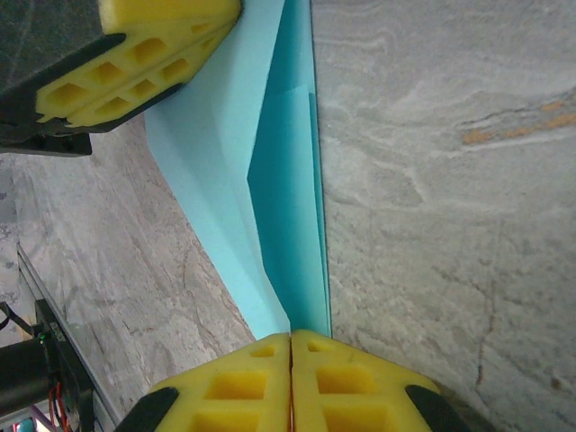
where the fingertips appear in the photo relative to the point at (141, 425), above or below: Above
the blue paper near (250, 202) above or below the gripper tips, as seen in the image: Above
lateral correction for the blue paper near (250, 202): Left
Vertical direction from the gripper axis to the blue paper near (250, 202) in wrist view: Up
